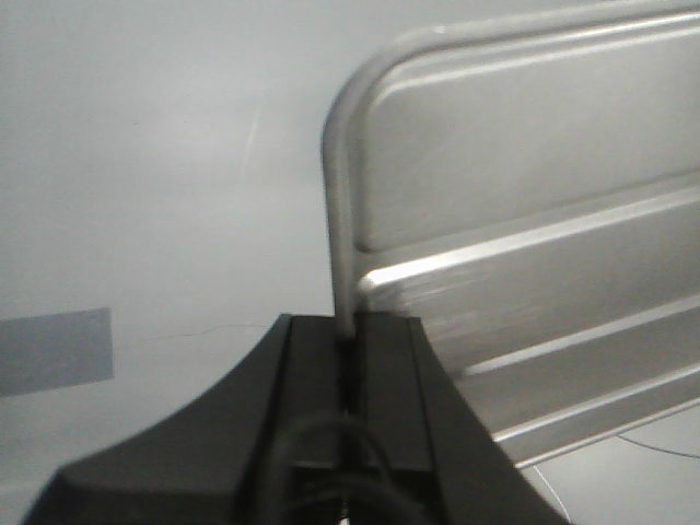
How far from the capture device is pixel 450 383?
0.297 ft

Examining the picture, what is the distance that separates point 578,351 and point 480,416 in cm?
3.3

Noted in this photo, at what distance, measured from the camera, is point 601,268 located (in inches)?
5.34

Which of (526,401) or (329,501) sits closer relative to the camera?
(329,501)

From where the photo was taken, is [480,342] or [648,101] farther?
[480,342]

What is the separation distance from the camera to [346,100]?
4.21 inches

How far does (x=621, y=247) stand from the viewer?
13.3 centimetres

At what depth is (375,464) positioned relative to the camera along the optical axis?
0.236 ft

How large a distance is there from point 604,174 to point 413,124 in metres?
0.045

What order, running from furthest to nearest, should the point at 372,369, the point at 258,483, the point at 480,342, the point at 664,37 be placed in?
the point at 480,342
the point at 664,37
the point at 372,369
the point at 258,483

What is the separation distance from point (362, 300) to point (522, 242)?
3.8 centimetres

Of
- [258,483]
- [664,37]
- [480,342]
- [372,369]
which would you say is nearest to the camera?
[258,483]

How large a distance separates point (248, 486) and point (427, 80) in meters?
0.081

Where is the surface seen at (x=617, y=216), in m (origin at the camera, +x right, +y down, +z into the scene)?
(0.065, -0.005, 0.127)

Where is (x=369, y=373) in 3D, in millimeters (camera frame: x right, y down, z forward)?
(5, 23, 91)

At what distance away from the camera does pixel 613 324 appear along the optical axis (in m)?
0.150

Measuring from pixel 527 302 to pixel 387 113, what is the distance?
0.061 metres

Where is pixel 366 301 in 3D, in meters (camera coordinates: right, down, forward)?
(0.007, 0.014, 0.118)

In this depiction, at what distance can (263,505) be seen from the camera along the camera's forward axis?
66 millimetres

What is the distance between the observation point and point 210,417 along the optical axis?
2.92 inches

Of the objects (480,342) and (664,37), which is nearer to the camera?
(664,37)

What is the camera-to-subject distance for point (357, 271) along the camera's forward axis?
114 mm
